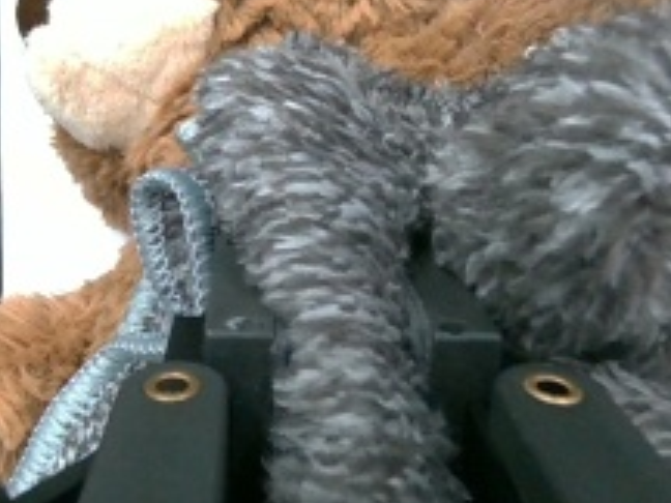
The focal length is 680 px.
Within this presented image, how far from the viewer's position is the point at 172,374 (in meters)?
0.070

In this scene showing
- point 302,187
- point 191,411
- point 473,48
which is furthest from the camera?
point 473,48

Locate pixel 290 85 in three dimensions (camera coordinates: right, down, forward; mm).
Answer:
(-6, -23, 94)

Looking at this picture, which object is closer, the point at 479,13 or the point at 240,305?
the point at 240,305

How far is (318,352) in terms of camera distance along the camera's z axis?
77 mm

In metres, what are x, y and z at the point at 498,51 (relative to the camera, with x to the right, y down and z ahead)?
(0.032, -0.040, 0.137)

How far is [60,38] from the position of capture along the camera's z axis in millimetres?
141

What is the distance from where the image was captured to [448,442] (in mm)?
79

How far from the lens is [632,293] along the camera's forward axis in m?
0.086

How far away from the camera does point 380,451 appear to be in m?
0.072

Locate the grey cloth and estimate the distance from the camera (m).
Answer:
[371,324], 0.080 m

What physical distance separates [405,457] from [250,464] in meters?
0.017

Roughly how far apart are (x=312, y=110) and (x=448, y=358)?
38 mm

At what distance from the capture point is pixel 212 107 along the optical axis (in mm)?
94

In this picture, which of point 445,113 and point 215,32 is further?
point 215,32

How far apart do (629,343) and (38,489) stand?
7.1cm

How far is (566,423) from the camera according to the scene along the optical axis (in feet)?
0.223
